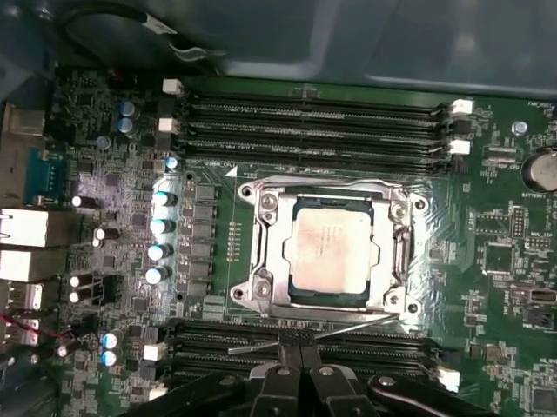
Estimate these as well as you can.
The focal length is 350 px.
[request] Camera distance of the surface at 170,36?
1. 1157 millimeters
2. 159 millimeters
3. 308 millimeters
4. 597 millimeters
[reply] 2.
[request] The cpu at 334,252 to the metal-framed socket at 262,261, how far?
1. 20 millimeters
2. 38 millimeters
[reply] 2.
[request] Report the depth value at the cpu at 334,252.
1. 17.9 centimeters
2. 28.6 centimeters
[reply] 1.
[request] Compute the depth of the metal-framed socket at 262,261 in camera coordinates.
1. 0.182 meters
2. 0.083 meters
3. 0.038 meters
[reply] 1.
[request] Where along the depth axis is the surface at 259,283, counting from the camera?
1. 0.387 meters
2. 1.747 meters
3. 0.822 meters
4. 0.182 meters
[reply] 4.
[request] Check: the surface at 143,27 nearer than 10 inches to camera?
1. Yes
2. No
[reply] 1.
